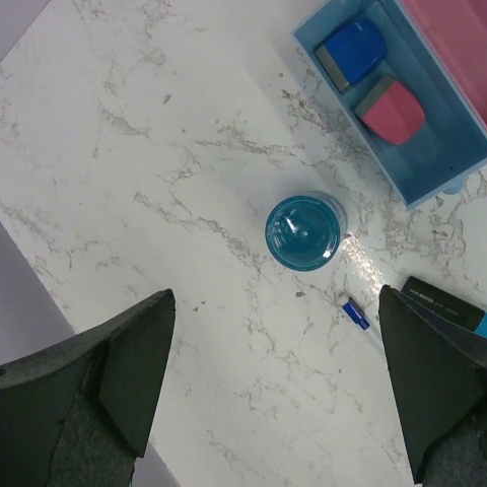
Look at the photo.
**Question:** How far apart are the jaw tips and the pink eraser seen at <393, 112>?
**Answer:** about 25.0 cm

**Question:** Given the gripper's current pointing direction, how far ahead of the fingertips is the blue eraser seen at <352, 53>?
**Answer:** about 26.2 cm

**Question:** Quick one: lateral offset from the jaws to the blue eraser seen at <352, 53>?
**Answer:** 6.5 cm right

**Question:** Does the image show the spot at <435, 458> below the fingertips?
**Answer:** yes

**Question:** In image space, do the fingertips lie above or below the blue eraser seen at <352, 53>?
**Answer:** below

